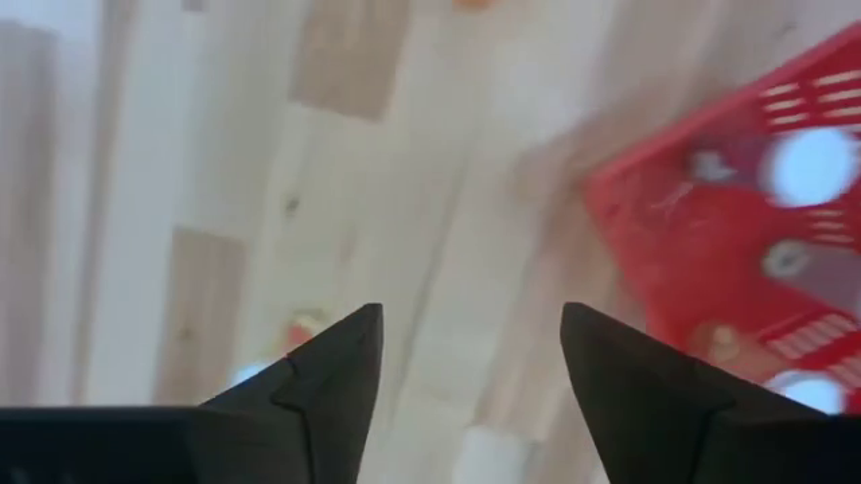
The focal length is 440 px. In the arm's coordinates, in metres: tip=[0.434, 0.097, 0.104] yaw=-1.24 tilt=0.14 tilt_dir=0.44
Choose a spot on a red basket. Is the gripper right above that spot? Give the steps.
Red basket: at (692, 233)
Going straight down, the gripper lands at: (457, 232)
Offset right in the image ≈ 0.119 m
Offset up in the image ≈ 0.001 m
Image right, in the arm's axes = (cos(yaw), sin(yaw)) = (cos(-1.24), sin(-1.24)) = (0.325, -0.946)
Image up, in the arm's axes = (-sin(yaw), cos(yaw)) = (0.946, 0.325)
Move = offset right × image right + offset up × image up = 0.119 × (0.325, -0.946) + 0.001 × (0.946, 0.325) = (0.040, -0.112) m
New position = tip + move = (0.434, 0.097) + (0.040, -0.112) = (0.474, -0.015) m
Distance to move = √(0.040² + (-0.112)²) = 0.119 m
Lined up (within 0.02 m)? 0.119 ≥ 0.02, so no
